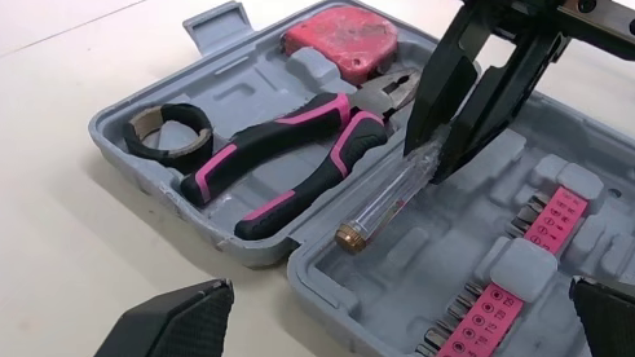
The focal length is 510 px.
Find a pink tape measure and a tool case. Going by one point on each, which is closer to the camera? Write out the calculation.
Pink tape measure: pixel (342, 43), depth ≈ 30.2 cm
Tool case: pixel (380, 289), depth ≈ 20.8 cm
Compare the depths: 20.8 < 30.2
Answer: tool case
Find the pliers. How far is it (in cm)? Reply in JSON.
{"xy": [260, 144], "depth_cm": 24.7}
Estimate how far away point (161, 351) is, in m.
0.068
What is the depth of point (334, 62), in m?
0.296
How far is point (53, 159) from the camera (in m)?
0.251
